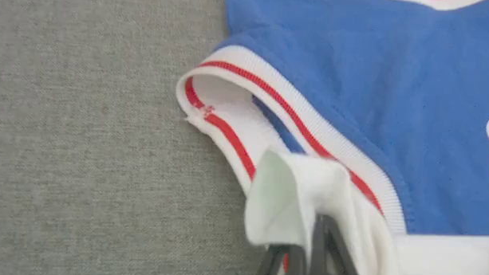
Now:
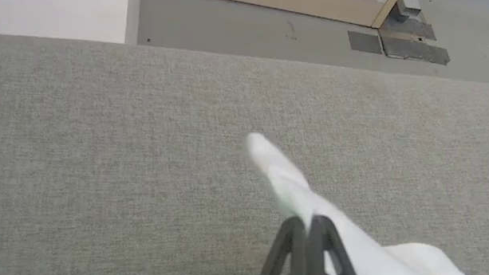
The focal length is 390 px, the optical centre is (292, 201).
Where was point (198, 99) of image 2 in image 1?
out of view
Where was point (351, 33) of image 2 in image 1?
out of view
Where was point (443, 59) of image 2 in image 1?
hidden
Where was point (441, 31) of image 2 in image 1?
out of view
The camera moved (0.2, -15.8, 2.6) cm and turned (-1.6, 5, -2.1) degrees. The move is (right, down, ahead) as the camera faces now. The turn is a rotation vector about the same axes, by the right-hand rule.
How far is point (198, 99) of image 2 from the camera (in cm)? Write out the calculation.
Match in image 1: out of view, so can't triangulate
Estimated depth ≈ 20.9 cm
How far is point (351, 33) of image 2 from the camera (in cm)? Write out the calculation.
Match in image 1: out of view, so can't triangulate
Estimated depth ≈ 79.4 cm
